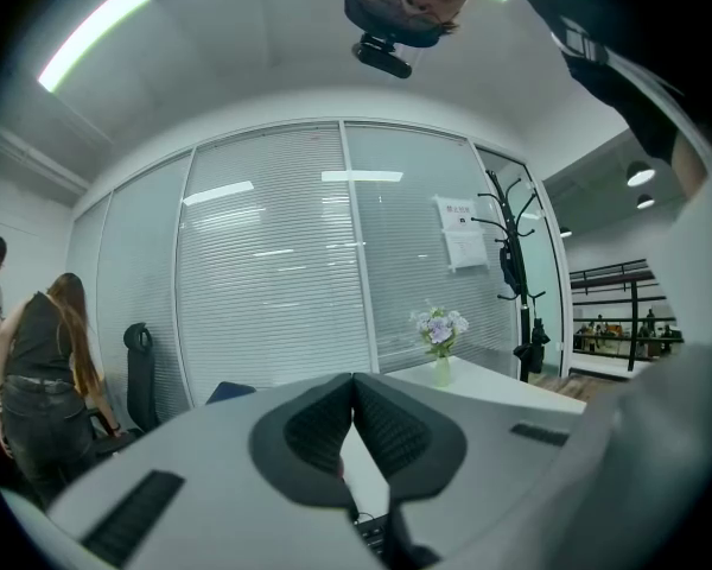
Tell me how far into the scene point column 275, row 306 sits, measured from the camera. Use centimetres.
Somewhere near 82 cm.
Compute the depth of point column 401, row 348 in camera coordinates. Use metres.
Roughly 0.89 m.
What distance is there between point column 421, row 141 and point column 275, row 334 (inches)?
It comes to 61 in.
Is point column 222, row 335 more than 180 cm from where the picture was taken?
No.
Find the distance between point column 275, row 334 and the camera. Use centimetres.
That's 81 cm.
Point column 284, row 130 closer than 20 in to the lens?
No.
